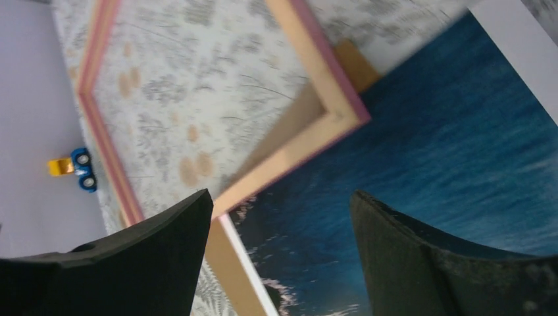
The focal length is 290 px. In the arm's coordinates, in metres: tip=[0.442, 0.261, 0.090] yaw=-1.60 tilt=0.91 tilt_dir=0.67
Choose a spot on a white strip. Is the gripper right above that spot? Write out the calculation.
White strip: pixel (514, 29)
Going straight down, the gripper lands at: (348, 167)
Offset right in the image ≈ 0.084 m
Offset up in the image ≈ 0.081 m
Image right, in the arm's axes = (cos(yaw), sin(yaw)) = (cos(-1.60), sin(-1.60)) = (-0.029, -1.000)
Image up, in the arm's axes = (-sin(yaw), cos(yaw)) = (1.000, -0.029)
Move = offset right * image right + offset up * image up = 0.084 * (-0.029, -1.000) + 0.081 * (1.000, -0.029) = (0.079, -0.086) m
New position = tip + move = (0.442, 0.261) + (0.079, -0.086) = (0.521, 0.175) m
Distance to move = sqrt(0.079^2 + (-0.086)^2) = 0.117 m
Lined up (within 0.02 m)? 0.117 >= 0.02, so no
